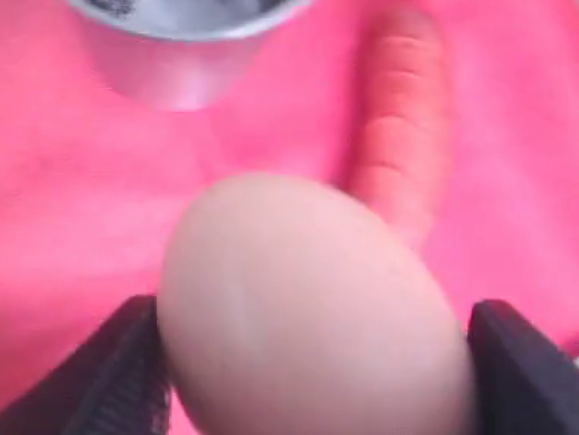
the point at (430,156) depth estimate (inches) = 8.6
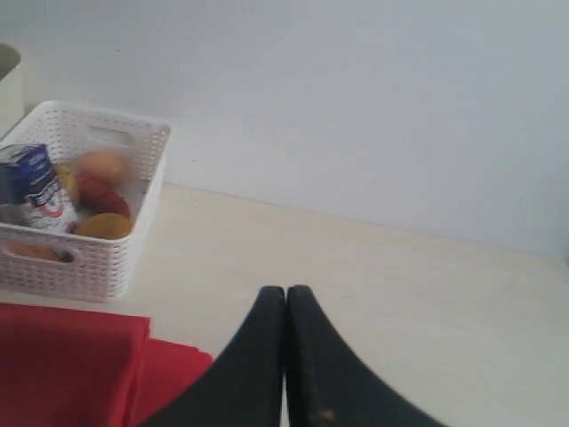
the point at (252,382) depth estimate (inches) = 2.8
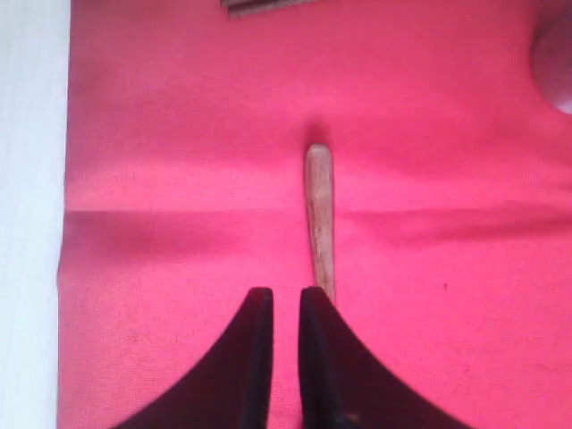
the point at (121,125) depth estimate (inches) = 8.5
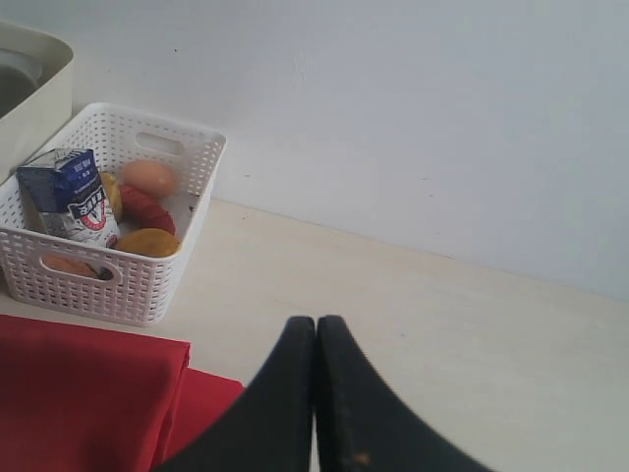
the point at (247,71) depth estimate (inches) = 19.3
